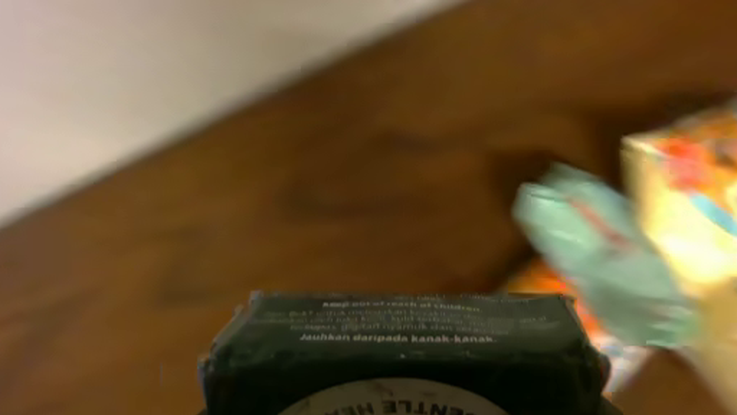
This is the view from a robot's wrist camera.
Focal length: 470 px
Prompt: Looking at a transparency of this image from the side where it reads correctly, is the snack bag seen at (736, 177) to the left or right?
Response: Right.

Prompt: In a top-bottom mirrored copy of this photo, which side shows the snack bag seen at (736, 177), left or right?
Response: Right.

